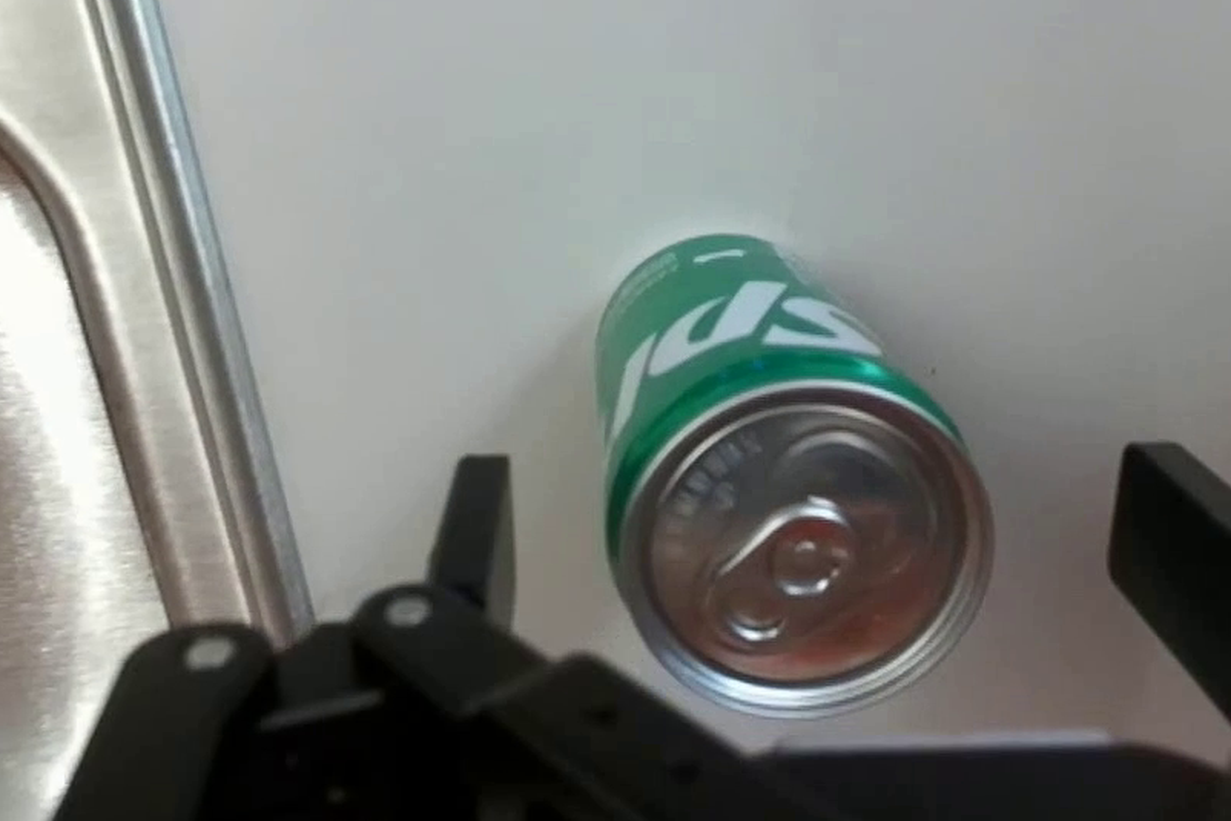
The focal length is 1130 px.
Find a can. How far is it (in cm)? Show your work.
Location: (800, 527)
Edges: (607, 544), (935, 401)
Span in the image = √((935 - 607)² + (544 - 401)²) = 358 px
Actual span ≈ 5.5 cm
Distance = focal length · actual span / span in the image = 1130 · 5.5 / 358 = 17.4 cm
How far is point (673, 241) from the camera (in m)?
0.258
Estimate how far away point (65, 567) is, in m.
0.277
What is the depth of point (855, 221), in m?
0.257
